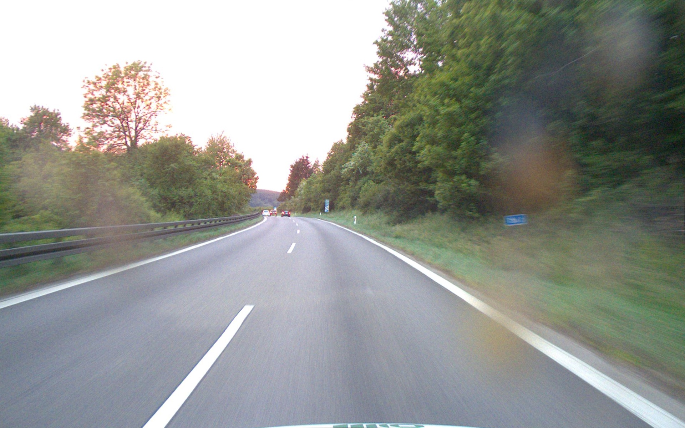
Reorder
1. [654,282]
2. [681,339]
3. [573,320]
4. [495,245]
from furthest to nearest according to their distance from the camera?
[495,245], [654,282], [573,320], [681,339]

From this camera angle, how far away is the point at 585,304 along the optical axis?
797 cm

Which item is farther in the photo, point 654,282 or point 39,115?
point 39,115

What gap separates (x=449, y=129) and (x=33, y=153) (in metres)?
56.7

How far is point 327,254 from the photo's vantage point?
1990 centimetres

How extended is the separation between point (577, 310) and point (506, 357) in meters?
2.30

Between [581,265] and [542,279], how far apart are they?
1430 mm

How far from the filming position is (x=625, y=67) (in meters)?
17.5

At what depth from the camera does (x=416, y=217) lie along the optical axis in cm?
4040

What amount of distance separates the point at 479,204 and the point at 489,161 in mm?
4959

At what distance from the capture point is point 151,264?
52.0 feet

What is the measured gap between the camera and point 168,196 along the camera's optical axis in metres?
55.6

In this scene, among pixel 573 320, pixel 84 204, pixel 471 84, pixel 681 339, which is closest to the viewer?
pixel 681 339

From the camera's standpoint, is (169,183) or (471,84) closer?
(471,84)

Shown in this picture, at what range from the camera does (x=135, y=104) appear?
63.9m

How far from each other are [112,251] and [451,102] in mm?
14547

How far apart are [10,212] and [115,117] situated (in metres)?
46.7

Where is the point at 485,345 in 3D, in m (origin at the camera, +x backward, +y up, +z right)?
(-6.58, -1.46, 1.56)

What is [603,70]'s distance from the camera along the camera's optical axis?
57.6 feet

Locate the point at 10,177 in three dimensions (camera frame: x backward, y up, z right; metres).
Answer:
(-17.71, 0.96, -10.37)

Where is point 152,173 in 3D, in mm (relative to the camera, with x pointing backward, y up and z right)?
(-56833, 3447, -19323)

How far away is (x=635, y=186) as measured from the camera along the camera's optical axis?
47.7 feet

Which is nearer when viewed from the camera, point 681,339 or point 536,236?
point 681,339
